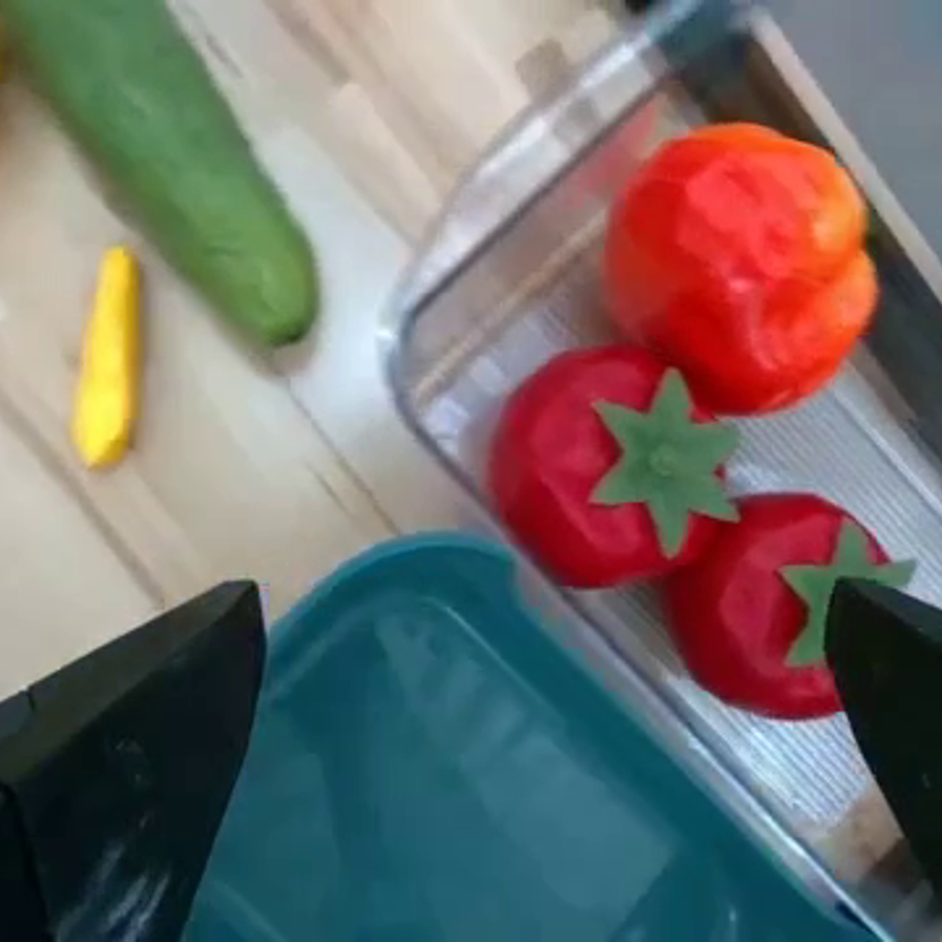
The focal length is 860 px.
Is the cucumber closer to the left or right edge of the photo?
Left.
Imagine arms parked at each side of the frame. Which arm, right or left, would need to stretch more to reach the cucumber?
Right.
